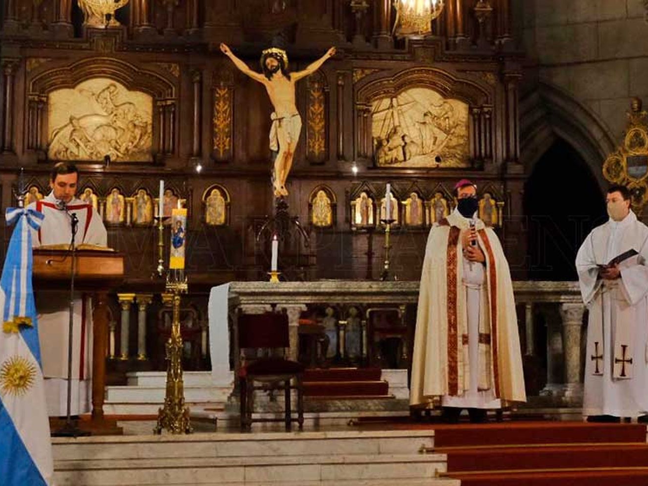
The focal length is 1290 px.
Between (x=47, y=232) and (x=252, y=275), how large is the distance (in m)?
7.55

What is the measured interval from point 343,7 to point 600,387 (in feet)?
29.5

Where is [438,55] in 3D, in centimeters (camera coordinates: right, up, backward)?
(160, 262, -1808)

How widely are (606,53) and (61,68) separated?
25.9 ft

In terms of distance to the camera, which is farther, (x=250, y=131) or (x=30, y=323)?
(x=250, y=131)

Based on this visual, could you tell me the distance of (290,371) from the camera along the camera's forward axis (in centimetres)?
1020

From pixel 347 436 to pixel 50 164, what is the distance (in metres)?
8.90

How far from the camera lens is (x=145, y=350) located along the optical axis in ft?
53.7

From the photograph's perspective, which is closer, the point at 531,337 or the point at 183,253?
the point at 183,253

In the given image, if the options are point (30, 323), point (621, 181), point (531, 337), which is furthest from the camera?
point (621, 181)

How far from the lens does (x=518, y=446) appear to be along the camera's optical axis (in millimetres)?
9648

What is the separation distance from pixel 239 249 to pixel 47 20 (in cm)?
402

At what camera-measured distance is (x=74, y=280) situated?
905cm

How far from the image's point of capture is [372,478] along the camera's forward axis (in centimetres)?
910

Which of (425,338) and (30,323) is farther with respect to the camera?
(425,338)

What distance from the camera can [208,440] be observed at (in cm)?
903

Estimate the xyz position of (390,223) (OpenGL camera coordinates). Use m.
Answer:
(0.70, 0.21, -13.52)

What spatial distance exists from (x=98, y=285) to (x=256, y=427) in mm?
1931

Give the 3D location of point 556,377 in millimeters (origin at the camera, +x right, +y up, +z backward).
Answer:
(2168, -1256, -12050)

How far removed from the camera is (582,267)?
10769 millimetres

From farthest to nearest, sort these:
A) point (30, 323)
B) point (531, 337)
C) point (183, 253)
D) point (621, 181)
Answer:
point (621, 181)
point (531, 337)
point (183, 253)
point (30, 323)

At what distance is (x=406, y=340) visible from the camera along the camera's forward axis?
14.9m

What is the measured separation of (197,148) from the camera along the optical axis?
56.9 feet
